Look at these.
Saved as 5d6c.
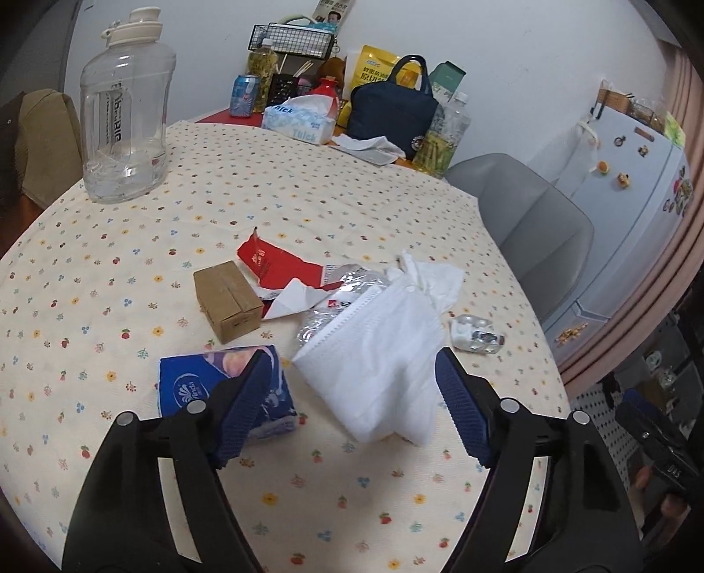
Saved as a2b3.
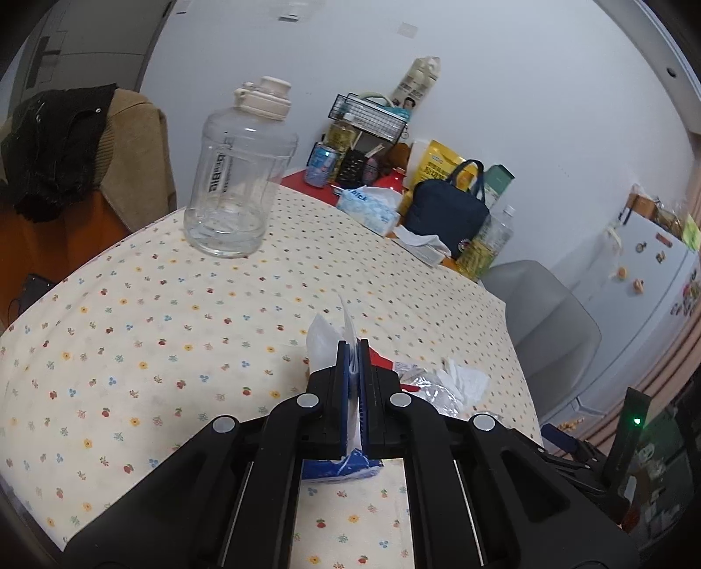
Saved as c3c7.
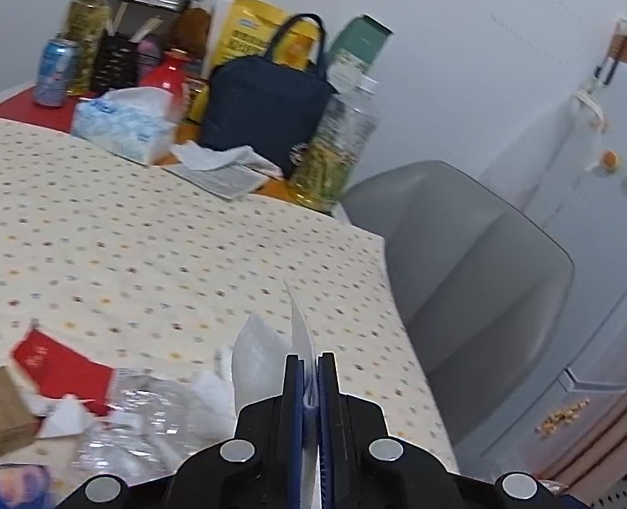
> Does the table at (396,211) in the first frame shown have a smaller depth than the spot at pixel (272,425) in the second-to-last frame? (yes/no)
no
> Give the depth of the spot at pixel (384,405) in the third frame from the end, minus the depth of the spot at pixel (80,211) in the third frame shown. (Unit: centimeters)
-28.4
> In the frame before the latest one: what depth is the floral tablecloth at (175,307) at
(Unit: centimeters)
22.9
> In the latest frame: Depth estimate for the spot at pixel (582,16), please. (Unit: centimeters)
98.2
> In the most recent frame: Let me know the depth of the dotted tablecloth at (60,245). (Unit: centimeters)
36.1
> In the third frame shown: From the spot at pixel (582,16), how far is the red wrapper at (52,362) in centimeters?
148.0
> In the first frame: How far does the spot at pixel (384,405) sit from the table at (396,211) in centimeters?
30.4
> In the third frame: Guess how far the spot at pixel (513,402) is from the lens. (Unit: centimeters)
113.4
